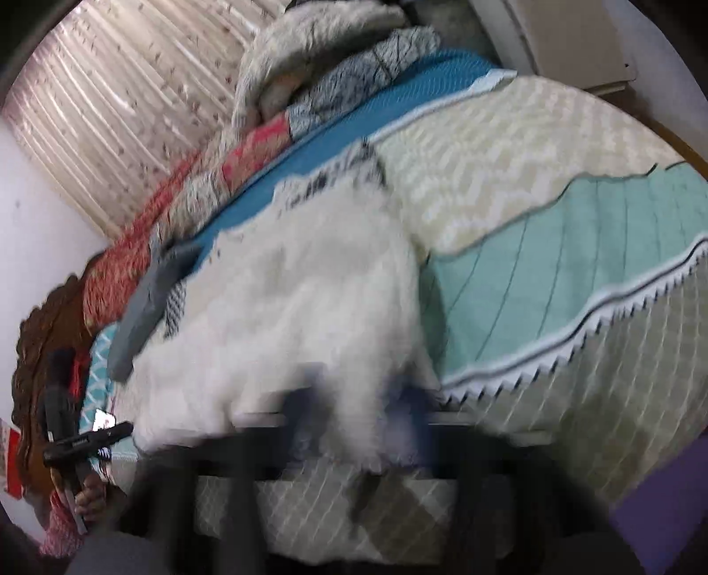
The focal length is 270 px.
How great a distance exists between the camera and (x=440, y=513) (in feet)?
0.294

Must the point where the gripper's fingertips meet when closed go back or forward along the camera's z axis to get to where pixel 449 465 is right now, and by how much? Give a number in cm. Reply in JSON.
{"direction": "back", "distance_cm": 6.5}

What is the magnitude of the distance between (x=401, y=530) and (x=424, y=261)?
0.159 meters

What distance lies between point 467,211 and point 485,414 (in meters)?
0.134

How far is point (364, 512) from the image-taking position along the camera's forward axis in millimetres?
106

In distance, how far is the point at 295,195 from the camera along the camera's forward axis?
0.987 feet

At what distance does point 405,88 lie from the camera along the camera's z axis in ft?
1.420

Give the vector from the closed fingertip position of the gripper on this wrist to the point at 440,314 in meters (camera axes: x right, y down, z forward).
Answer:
(0.046, -0.029, 0.018)

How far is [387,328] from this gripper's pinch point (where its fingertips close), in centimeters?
2.7

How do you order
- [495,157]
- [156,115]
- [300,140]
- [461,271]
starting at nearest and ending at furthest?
[461,271] < [495,157] < [300,140] < [156,115]

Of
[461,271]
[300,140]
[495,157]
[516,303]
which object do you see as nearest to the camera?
[516,303]

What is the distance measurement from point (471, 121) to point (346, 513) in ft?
1.205

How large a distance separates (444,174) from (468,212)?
2.48 inches

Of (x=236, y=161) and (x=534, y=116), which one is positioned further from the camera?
(x=236, y=161)

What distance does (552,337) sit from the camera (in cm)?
10.2

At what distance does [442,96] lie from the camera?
1.091 ft

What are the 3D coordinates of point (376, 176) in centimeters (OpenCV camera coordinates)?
(1.8, -11.2, 22.9)

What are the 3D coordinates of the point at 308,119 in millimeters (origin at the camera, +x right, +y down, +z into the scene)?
(-120, -449, 562)

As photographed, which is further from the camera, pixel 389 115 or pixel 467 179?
pixel 389 115

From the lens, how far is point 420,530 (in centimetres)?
8.8

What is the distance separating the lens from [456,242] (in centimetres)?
16.6

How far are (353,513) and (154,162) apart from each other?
1601 mm

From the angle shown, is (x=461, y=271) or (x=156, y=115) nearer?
(x=461, y=271)

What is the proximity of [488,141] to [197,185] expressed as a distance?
0.803 m

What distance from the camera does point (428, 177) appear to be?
0.729 feet

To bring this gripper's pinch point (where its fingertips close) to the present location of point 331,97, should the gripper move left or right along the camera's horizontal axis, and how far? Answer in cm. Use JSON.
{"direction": "left", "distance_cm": 6.2}

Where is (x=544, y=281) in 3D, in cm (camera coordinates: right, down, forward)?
(9.7, -1.0, 11.7)
